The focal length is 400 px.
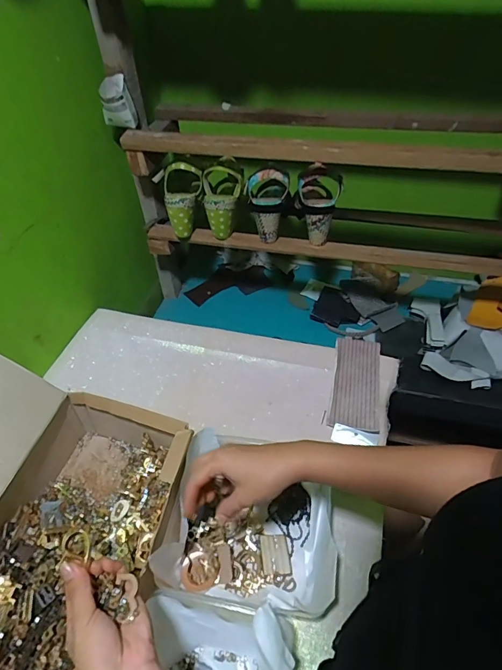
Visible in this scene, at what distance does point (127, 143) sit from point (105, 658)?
76.2 centimetres

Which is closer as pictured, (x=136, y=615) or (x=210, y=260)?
(x=136, y=615)

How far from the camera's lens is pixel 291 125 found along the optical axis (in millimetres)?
806

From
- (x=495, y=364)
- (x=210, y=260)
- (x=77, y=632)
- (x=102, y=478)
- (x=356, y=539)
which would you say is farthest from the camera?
(x=210, y=260)

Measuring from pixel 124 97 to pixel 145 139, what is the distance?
0.079m

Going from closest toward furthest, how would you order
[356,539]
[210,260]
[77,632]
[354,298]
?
[77,632], [356,539], [354,298], [210,260]

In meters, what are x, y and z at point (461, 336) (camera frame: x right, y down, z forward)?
(0.467, 0.004, 0.879)

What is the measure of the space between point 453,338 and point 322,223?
1.316 feet

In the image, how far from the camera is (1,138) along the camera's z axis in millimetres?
607

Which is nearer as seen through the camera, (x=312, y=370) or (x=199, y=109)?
(x=312, y=370)

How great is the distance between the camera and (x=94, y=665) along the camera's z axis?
30.4cm

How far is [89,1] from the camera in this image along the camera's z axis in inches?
25.75

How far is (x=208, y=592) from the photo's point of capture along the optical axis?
47.3 centimetres

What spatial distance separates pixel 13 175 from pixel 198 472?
560 millimetres

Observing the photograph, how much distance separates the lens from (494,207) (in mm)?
985

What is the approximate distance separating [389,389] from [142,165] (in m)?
0.625

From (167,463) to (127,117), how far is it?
0.631 m

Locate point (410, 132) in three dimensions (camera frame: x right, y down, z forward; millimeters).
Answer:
(308, -391, 764)

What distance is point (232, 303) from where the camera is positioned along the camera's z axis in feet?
3.519

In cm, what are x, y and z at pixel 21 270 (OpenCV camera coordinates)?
(-37.4, -10.5, 64.6)

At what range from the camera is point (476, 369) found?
33.67 inches

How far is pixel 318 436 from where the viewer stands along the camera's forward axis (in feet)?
2.122
